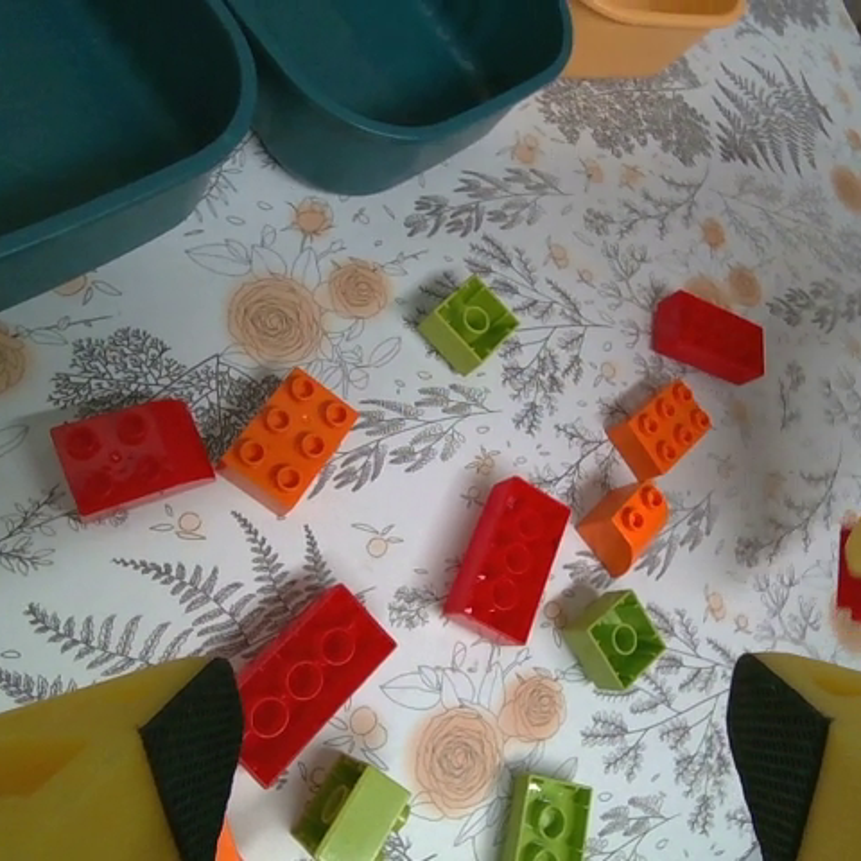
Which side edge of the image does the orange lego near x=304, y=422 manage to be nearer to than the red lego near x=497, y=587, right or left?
Left
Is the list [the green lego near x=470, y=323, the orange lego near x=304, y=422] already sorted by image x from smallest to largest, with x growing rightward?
No
